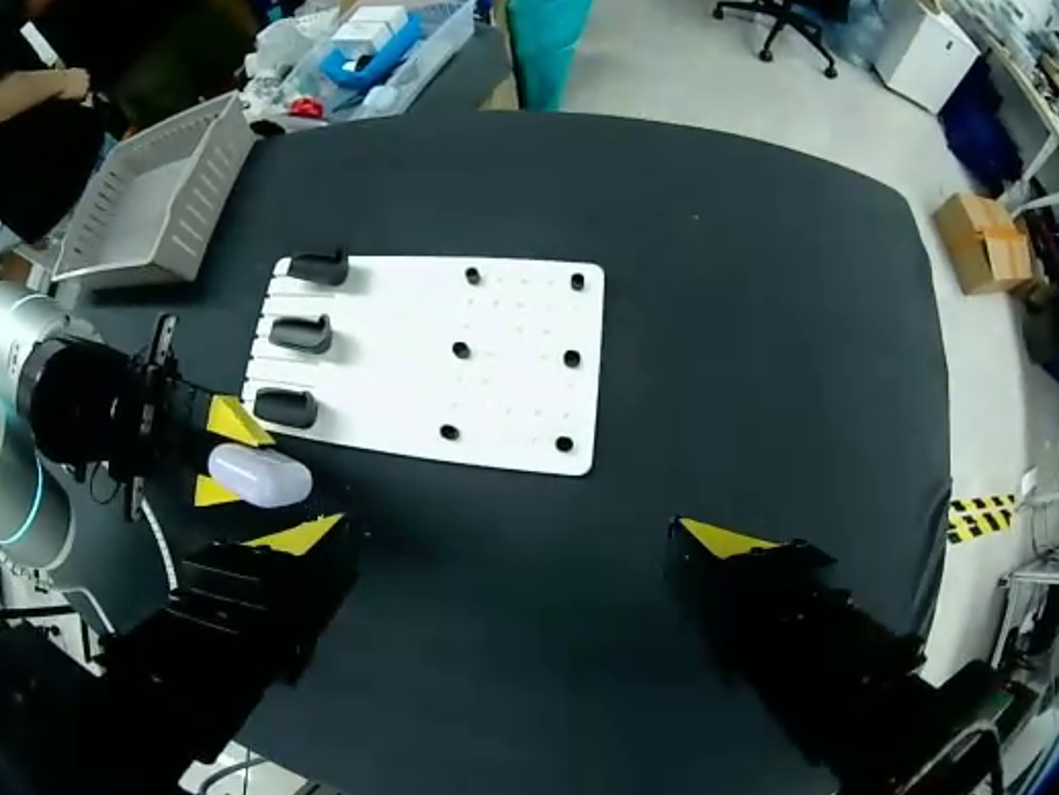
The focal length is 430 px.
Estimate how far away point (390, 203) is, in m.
0.375
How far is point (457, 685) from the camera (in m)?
0.261
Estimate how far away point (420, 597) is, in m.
0.283
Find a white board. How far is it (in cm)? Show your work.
Pixel: (390, 384)
Opposite edges: (415, 456), (429, 259)
Span in pixels = √((429 − 415)² + (456 − 259)²) = 197 px
Actual span ≈ 15.6 cm
Distance from the camera = focal length × actual span / span in pixels = 430 × 15.6 / 197 = 34.1 cm
